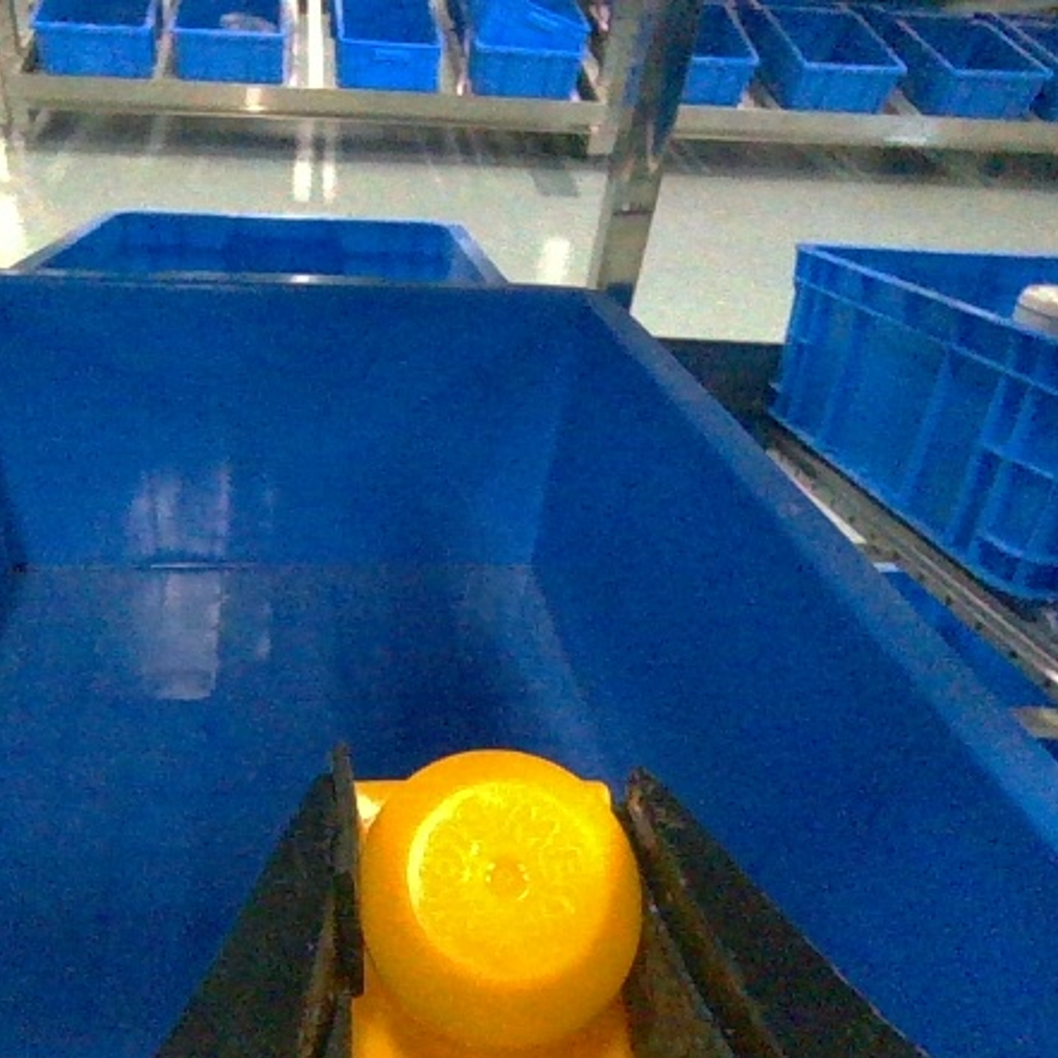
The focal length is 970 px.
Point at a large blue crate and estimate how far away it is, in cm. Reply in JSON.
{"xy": [984, 424], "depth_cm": 63.9}
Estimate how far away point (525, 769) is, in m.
0.09
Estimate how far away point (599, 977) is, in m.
0.08
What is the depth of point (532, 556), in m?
0.59
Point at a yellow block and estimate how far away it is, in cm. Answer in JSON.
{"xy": [501, 891], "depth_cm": 8.2}
